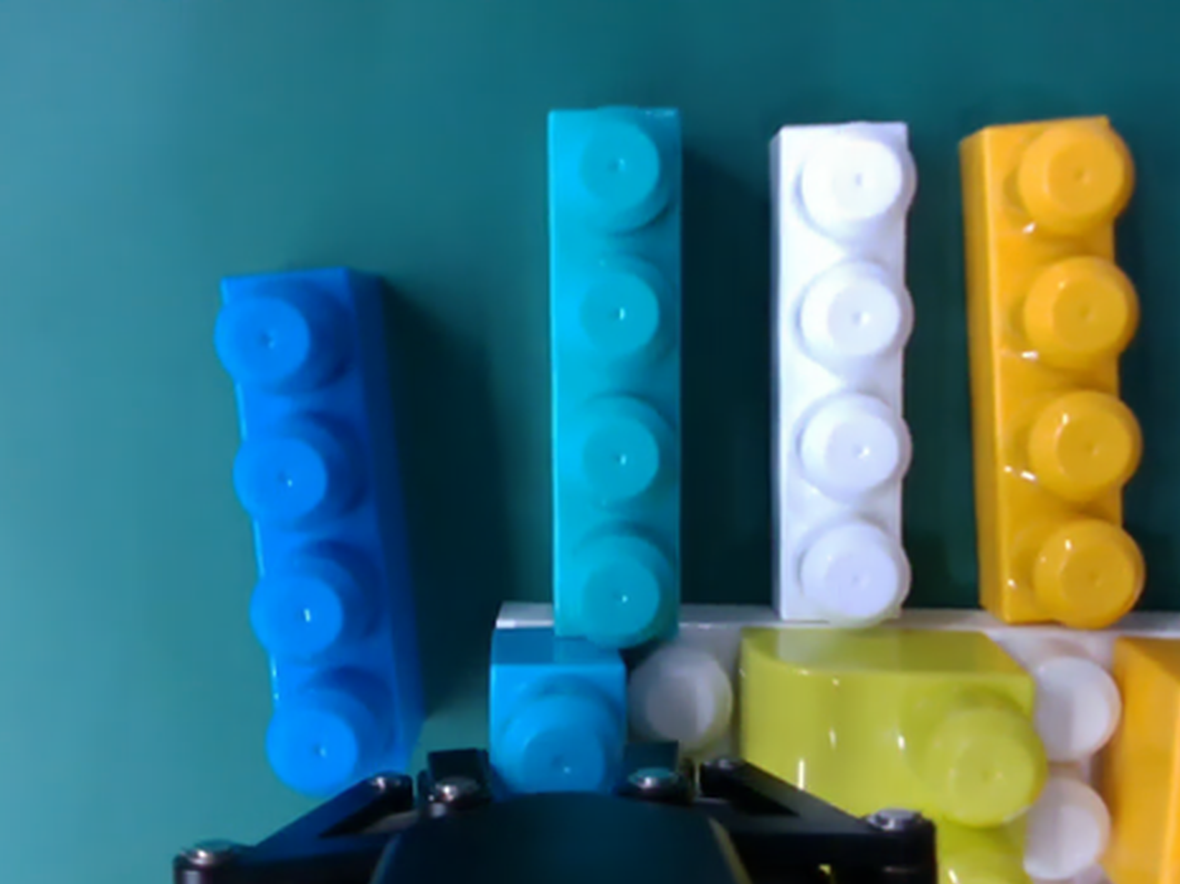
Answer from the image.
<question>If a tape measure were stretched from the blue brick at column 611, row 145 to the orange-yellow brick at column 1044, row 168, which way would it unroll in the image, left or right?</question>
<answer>right</answer>
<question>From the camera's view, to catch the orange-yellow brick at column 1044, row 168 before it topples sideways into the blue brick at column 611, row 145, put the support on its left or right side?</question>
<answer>left</answer>
